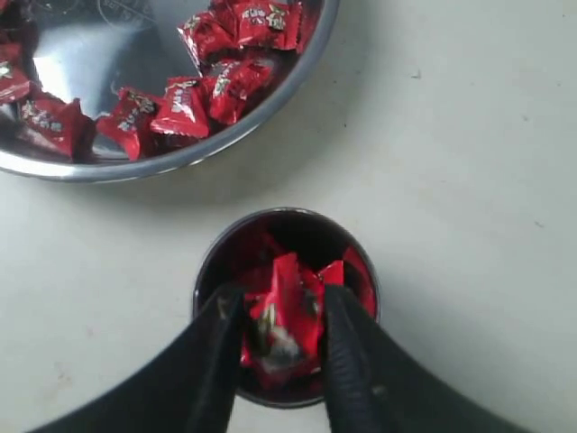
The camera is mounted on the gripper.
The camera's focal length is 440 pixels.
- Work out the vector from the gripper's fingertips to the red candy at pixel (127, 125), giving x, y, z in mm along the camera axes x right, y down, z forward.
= (-74, -65, 89)
